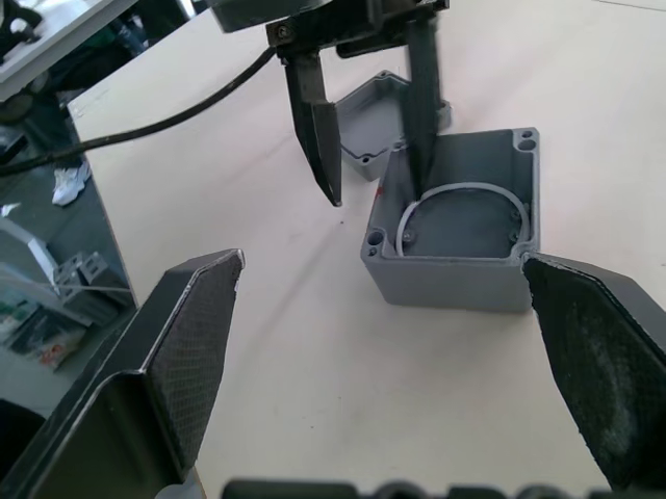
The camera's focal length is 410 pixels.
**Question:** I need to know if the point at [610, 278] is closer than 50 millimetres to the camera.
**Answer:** no

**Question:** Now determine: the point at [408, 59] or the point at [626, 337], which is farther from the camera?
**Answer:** Probably the point at [408, 59].

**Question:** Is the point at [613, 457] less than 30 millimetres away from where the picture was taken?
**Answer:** no

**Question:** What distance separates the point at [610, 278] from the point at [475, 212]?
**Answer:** I get 141 millimetres.

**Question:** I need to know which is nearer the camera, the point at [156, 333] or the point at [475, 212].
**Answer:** Closer: the point at [156, 333]

